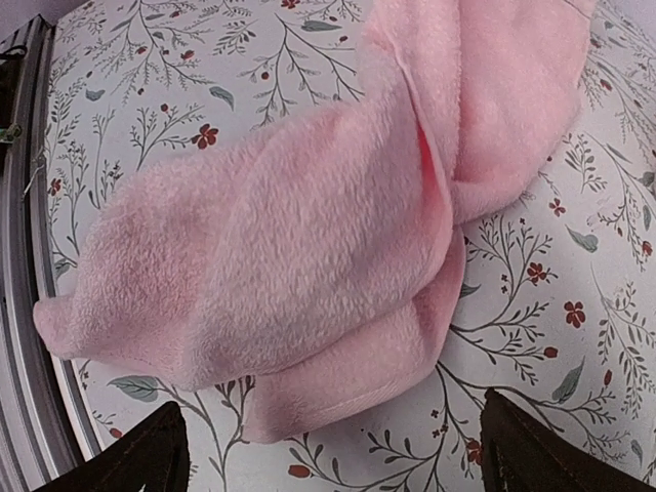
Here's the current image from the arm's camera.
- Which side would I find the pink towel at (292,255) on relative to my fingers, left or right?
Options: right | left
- left
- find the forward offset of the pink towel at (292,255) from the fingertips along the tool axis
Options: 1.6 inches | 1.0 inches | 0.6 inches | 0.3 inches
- 1.6 inches
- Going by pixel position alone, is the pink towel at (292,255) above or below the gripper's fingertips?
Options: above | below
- above
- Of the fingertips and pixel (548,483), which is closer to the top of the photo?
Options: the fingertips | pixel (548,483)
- the fingertips
